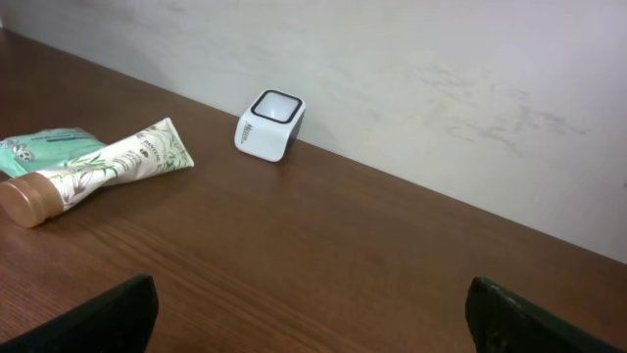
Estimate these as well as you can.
the tube at (x=109, y=162) forward distance from tips along the gripper's axis ... 26 centimetres.
forward gap from fingertips along the gripper's axis to the teal packet at (x=44, y=150) ... 26 centimetres.
the tube at (x=109, y=162) L/R of the fingertips ... Left.
the teal packet at (x=44, y=150) left or right of hand ... Left.
